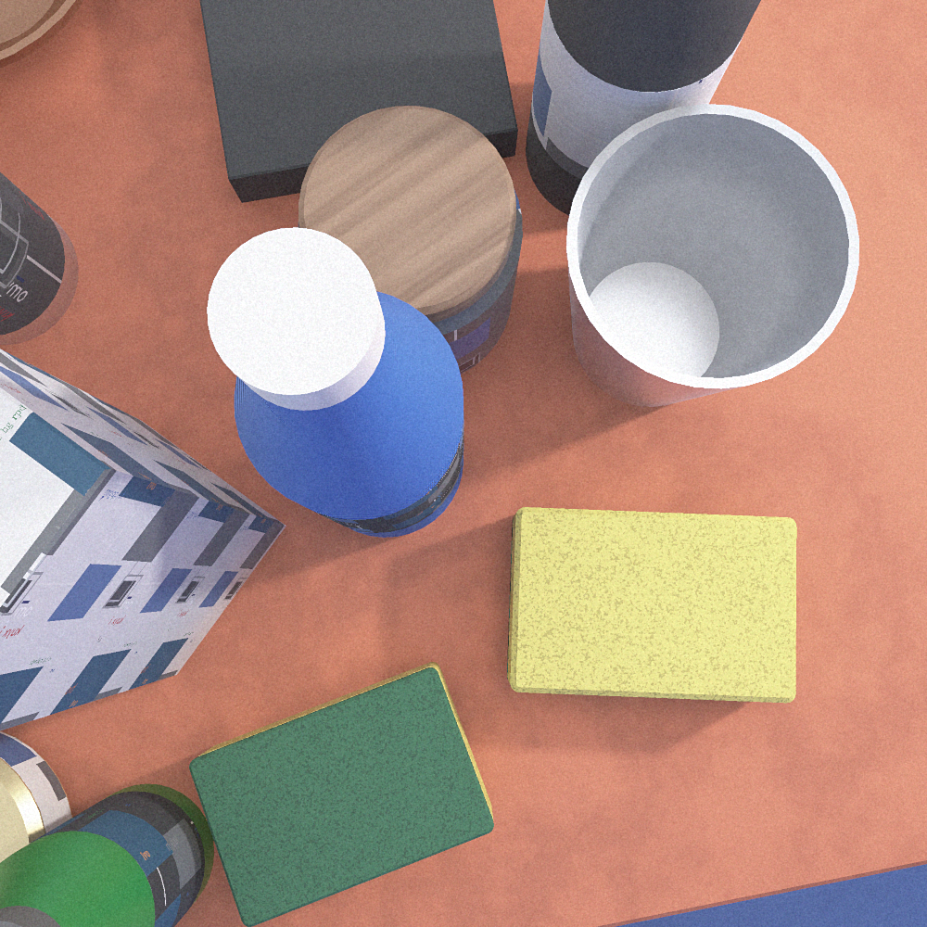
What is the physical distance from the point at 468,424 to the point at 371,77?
0.447 feet

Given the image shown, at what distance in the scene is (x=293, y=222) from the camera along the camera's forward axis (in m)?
0.43

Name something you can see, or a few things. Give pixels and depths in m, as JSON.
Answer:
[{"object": "bottle", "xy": [337, 384], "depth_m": 0.190}]

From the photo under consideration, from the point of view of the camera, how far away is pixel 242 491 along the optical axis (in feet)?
1.37

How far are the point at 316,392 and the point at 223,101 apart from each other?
0.26m

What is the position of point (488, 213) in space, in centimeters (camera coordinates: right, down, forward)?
(0.8, -7.5, 32.5)

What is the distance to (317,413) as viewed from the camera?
21.2 centimetres

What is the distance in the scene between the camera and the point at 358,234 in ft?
1.06

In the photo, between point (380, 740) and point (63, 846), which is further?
point (380, 740)

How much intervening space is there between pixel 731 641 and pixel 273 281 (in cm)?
24.7

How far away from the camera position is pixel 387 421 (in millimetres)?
244

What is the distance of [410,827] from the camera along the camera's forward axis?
37.0 cm

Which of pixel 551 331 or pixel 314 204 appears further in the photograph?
pixel 551 331

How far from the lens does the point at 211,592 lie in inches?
14.57

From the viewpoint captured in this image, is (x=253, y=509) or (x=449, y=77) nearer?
(x=253, y=509)

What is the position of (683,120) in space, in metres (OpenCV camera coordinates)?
(0.066, -0.102, 0.322)

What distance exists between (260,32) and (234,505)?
0.634 feet

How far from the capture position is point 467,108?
40.7 centimetres
